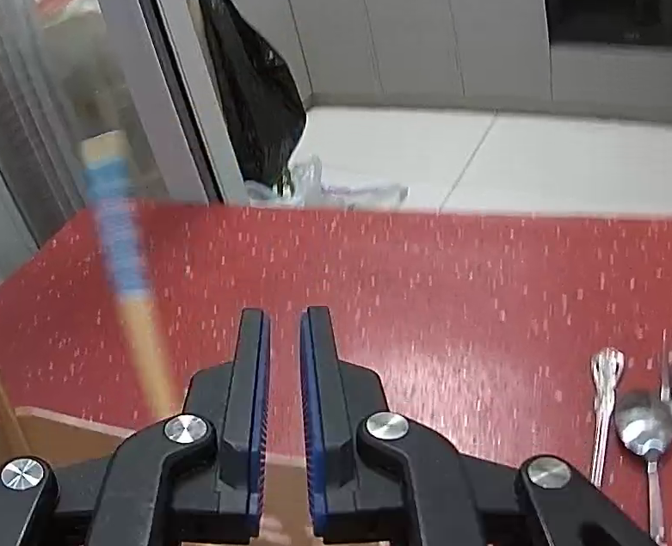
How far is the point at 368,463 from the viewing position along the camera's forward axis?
81mm

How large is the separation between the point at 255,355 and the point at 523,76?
184.9cm

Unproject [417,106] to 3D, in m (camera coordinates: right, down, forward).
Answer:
(0.331, -0.646, 1.997)

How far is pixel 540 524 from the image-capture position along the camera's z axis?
0.210ft

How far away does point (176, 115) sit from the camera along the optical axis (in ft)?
1.721

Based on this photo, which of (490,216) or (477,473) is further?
(490,216)

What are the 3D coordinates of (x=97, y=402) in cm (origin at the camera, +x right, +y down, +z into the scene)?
(-17.3, 10.2, 35.8)

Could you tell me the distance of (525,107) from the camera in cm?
175.1

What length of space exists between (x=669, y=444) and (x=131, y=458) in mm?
280

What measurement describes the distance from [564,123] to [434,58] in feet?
1.745

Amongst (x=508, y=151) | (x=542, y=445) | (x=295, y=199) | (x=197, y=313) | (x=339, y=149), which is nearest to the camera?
(x=542, y=445)

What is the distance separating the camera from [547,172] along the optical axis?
1490 mm

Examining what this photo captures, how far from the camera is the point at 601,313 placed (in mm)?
331

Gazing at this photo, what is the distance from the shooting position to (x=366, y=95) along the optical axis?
2.069 m

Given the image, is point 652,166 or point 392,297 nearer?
point 392,297

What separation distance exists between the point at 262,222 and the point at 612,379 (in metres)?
0.358

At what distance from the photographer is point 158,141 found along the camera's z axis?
0.563 meters

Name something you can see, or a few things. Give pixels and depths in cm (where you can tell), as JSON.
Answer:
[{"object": "spoon", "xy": [643, 427], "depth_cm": 24.6}, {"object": "blue-patterned chopstick", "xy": [122, 251]}]
